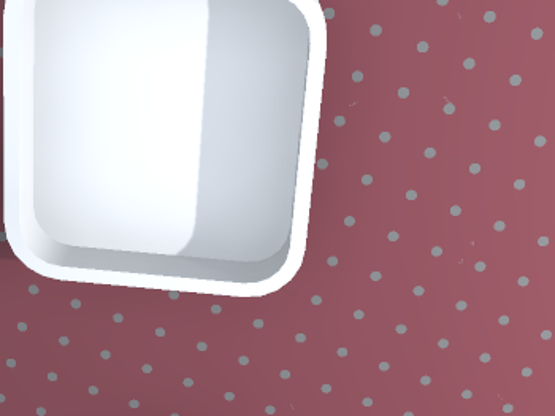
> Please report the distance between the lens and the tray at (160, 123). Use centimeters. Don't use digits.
Forty-two centimetres.
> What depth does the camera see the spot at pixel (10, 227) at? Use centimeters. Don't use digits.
Forty-one centimetres.
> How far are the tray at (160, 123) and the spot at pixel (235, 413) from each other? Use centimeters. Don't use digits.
Sixteen centimetres.
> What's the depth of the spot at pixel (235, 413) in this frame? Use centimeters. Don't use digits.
Forty-eight centimetres.
